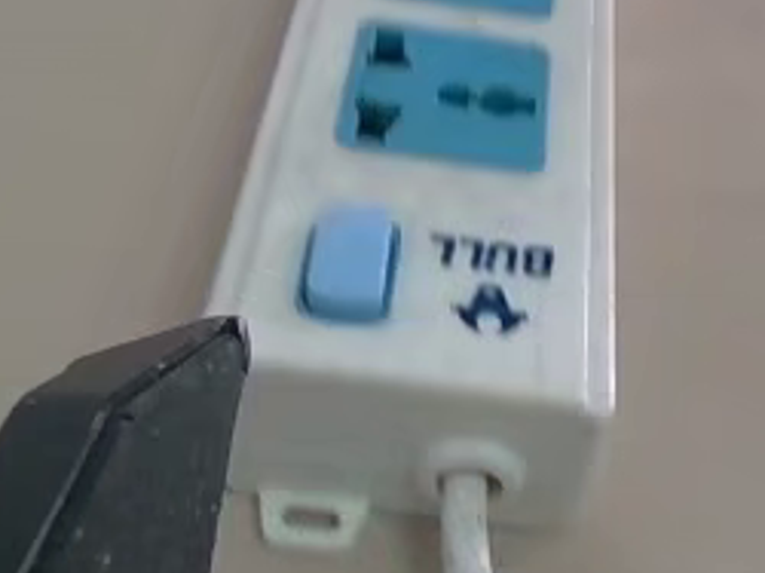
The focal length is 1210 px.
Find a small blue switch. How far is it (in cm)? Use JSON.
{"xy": [344, 261], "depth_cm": 16.4}
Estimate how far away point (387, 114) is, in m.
0.19
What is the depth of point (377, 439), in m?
0.17
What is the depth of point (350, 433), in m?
0.17
